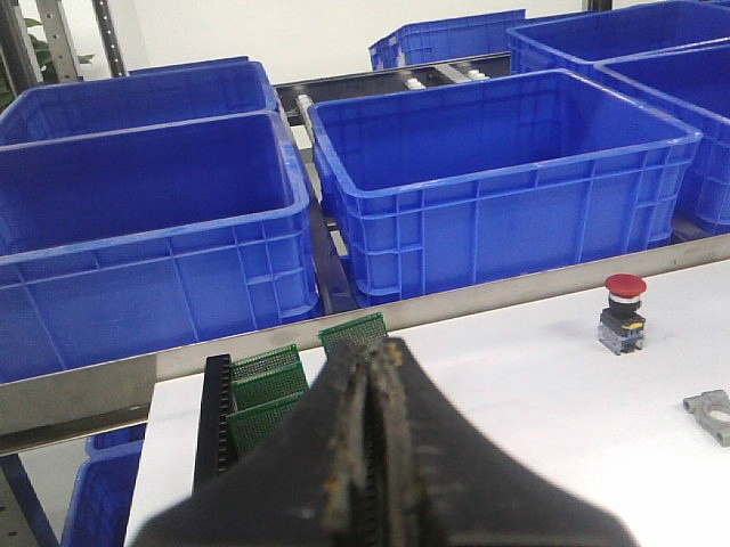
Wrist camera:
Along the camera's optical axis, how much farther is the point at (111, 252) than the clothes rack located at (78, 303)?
no clothes rack visible
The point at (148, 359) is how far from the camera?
roughly 24.2 inches
